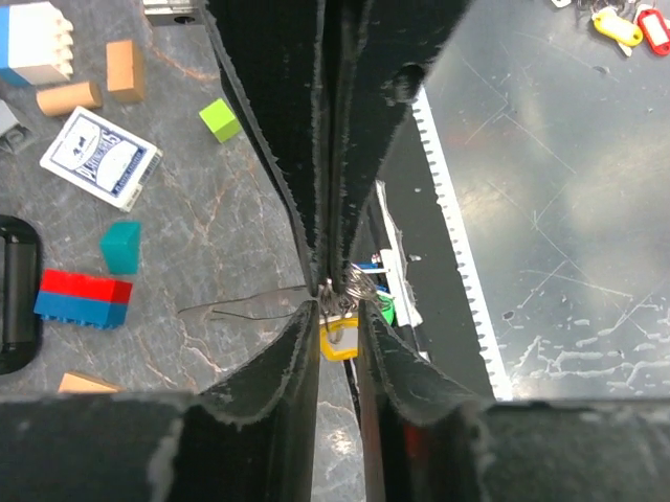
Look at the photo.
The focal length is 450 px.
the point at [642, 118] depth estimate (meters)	0.42
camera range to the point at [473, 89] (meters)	0.43
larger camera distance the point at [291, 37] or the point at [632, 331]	point at [632, 331]
